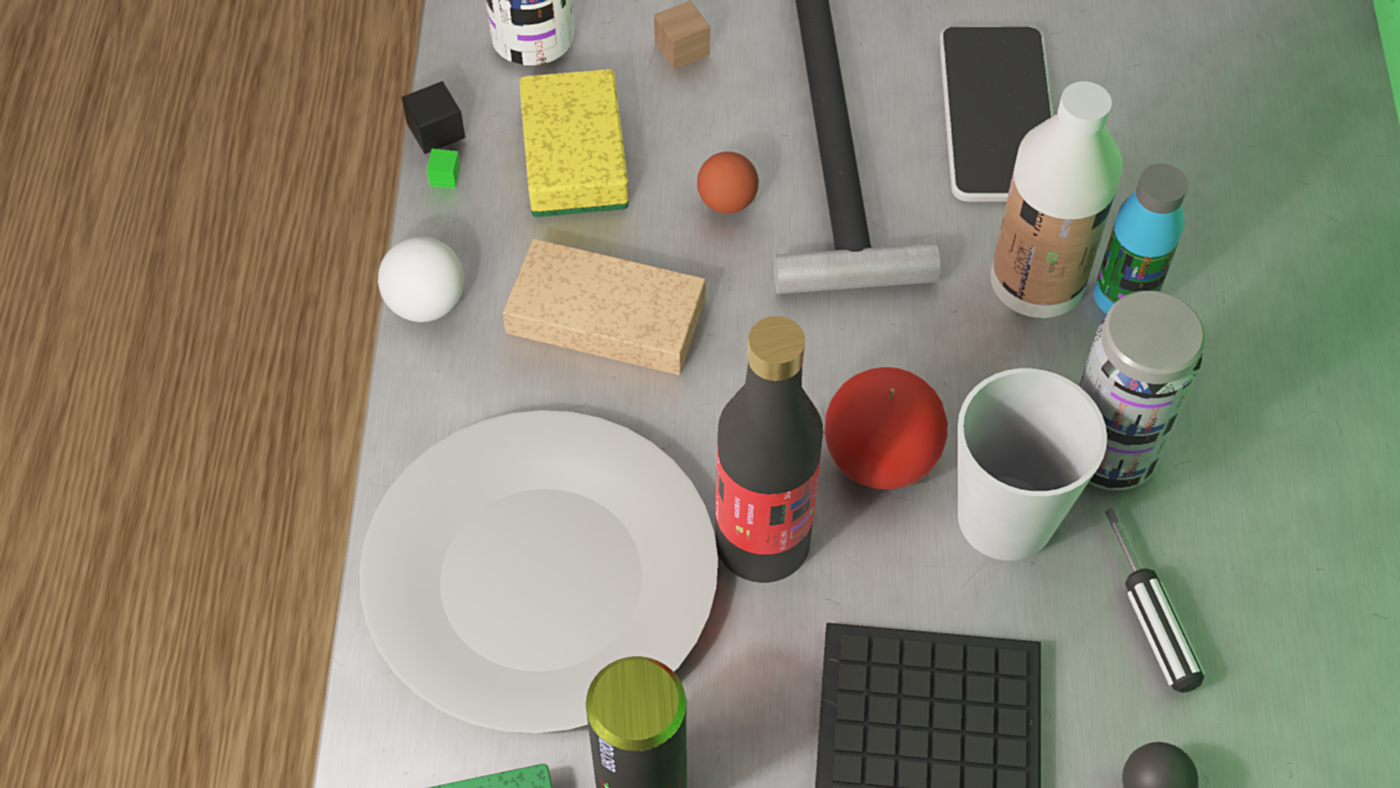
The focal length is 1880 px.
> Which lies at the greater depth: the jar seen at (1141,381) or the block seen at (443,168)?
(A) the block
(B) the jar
A
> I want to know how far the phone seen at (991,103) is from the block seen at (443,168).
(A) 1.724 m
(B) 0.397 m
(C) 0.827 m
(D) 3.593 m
B
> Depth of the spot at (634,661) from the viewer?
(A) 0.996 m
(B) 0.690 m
A
